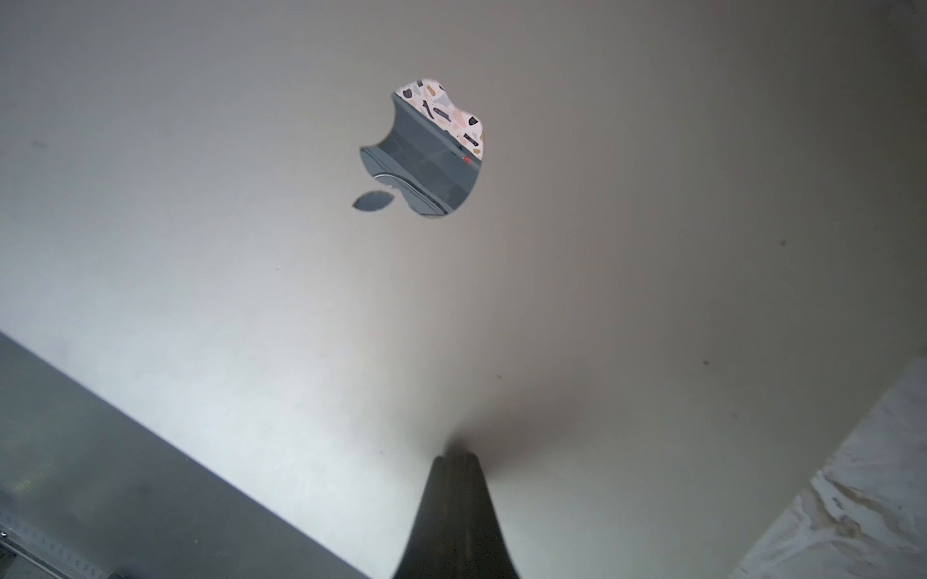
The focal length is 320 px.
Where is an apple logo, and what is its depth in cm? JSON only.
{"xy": [426, 161], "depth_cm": 10.1}
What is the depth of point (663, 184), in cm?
10.2
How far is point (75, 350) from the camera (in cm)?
9.1
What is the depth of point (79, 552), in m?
0.367
